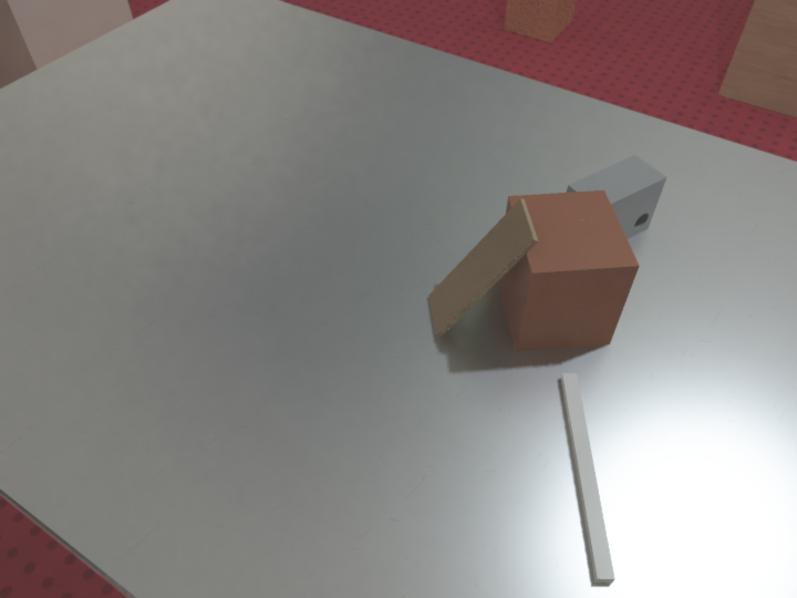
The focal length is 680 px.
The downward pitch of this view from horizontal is 48°.
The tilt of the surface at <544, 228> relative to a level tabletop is 0°.
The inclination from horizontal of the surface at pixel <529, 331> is 90°.
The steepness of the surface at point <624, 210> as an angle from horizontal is 90°.
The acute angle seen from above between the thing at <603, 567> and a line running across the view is 89°.
